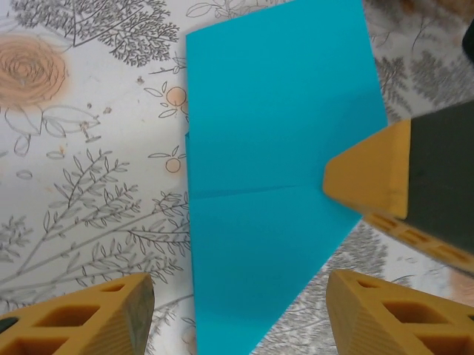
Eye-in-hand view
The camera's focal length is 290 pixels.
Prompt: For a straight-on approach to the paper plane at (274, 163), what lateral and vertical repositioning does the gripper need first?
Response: Right by 1.7 cm; up by 1.7 cm

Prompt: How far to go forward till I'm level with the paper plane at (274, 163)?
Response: 6.1 cm

